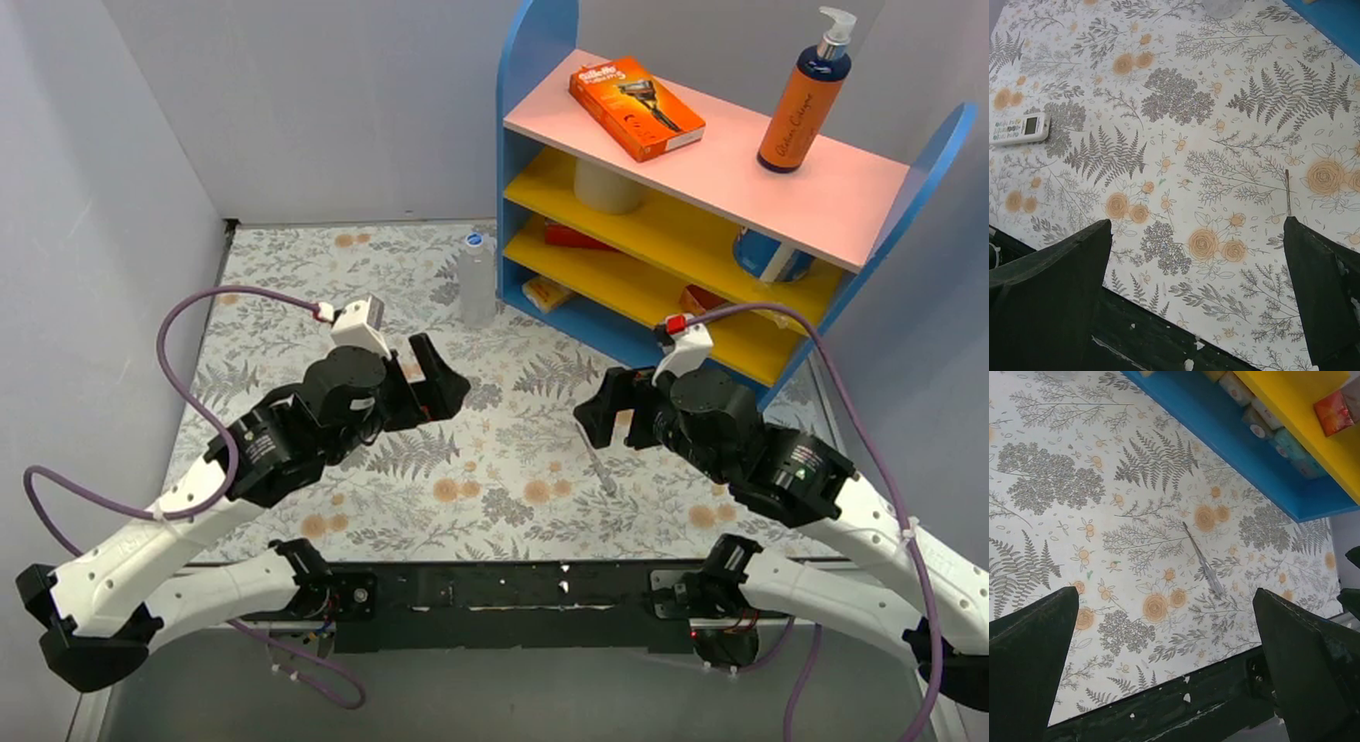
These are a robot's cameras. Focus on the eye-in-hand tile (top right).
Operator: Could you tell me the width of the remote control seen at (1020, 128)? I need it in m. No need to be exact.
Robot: 0.05
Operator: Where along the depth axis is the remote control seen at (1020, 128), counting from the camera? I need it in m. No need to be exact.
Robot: 0.52
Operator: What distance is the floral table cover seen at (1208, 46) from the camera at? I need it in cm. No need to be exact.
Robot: 45
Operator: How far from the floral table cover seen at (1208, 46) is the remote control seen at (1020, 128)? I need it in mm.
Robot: 350
